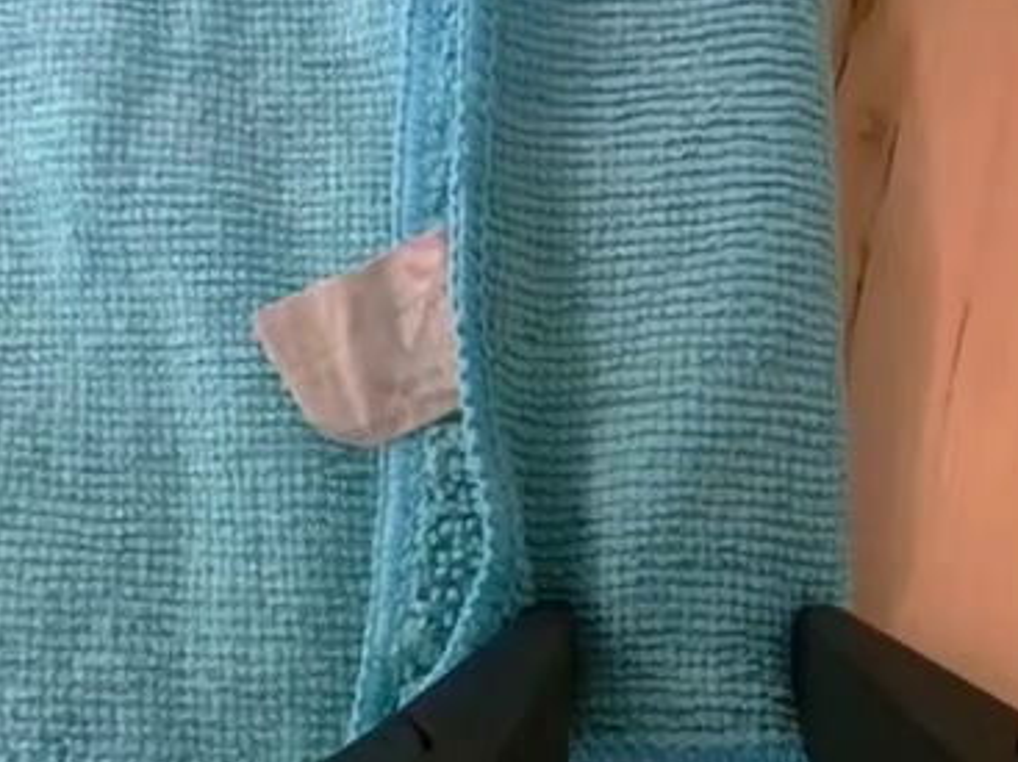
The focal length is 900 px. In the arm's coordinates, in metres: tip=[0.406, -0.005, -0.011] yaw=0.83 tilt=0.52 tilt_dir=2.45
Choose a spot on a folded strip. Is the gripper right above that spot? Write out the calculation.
Folded strip: pixel (656, 403)
Spot straight below the gripper: (703, 649)
Offset right in the image ~ -0.006 m
Offset up in the image ~ 0.029 m
Image right, in the arm's axes = (cos(yaw), sin(yaw)) = (cos(0.83), sin(0.83)) = (0.675, 0.738)
Image up, in the arm's axes = (-sin(yaw), cos(yaw)) = (-0.738, 0.675)
Move = offset right * image right + offset up * image up = -0.006 * (0.675, 0.738) + 0.029 * (-0.738, 0.675) = (-0.025, 0.015) m
Target = tip + move = (0.406, -0.005) + (-0.025, 0.015) = (0.381, 0.010) m
Distance to move = sqrt((-0.025)**2 + 0.015**2) = 0.029 m
Lined up (within 0.02 m)? 0.029 >= 0.02, so no
